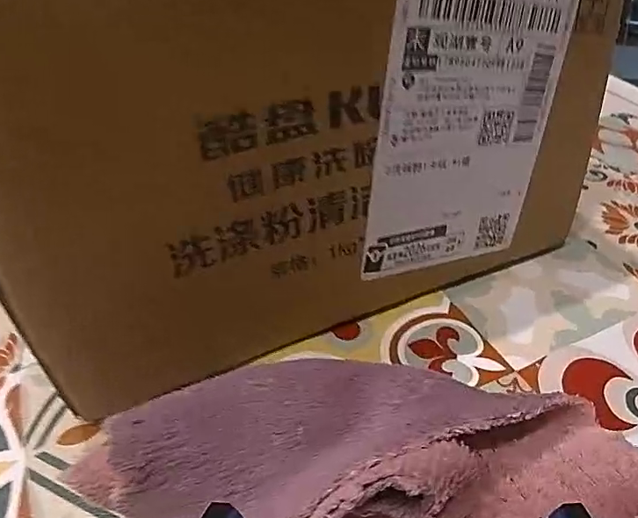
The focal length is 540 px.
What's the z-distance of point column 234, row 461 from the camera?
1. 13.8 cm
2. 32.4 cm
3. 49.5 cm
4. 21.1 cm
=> 1.
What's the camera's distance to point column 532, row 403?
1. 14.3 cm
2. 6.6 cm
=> 1.
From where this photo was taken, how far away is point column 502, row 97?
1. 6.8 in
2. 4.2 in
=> 1.
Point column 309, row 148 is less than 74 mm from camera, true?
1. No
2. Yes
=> 1.
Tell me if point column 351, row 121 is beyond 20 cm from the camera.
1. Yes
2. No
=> 2.
